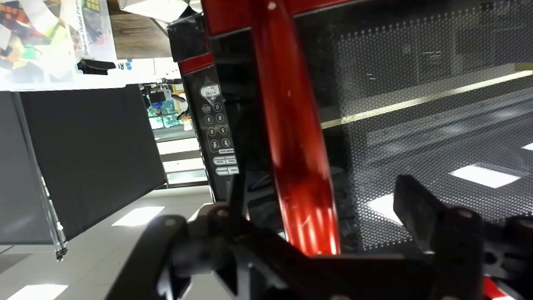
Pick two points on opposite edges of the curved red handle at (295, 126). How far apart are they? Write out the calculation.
True size ≈ 2.6 cm
Edge pixels: (266, 131), (320, 123)
Size in the image = √((320 - 266)² + (131 - 123)²) = 55 px
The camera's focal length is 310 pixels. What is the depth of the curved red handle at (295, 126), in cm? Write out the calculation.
Distance from the camera = focal length · true size / size in the image = 310 · 2.6 / 55 = 14.7 cm
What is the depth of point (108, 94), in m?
1.609
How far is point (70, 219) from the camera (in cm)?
135.1
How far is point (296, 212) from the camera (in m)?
0.148
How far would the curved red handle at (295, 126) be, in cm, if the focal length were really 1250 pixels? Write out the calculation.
Distance from the camera = focal length · true size / size in the image = 1250 · 2.6 / 55 = 59.1 cm
